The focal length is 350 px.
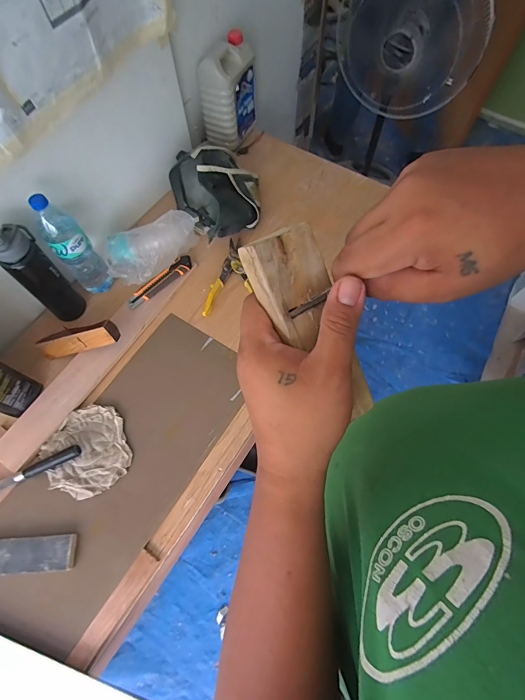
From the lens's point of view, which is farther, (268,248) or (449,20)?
(449,20)

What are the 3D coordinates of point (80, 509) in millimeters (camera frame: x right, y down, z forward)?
(-358, 313, 685)

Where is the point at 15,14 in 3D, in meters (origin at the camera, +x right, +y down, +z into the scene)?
(-0.366, -0.496, 0.516)

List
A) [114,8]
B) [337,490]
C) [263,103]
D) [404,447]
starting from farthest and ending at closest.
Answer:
[263,103], [114,8], [337,490], [404,447]

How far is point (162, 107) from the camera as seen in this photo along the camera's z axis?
86.2 cm

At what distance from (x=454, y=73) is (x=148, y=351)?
4.299 feet

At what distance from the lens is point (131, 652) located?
1104mm

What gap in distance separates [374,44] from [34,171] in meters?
1.163

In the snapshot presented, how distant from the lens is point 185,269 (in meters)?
0.895

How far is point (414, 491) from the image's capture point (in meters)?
0.223

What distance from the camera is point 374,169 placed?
76.72 inches

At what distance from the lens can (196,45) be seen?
1204 millimetres

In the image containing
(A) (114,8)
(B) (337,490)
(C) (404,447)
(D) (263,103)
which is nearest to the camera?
(C) (404,447)

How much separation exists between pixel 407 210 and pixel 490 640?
0.625ft

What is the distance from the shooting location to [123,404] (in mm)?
779

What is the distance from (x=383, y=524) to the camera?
8.70 inches

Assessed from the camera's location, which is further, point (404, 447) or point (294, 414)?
point (404, 447)

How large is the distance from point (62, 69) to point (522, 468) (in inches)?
33.28

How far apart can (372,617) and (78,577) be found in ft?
2.157

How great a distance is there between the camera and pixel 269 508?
216mm

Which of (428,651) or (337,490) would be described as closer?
(428,651)

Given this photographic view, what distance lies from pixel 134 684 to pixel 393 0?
87.63 inches

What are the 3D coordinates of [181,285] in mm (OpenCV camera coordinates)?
(-209, -166, 892)
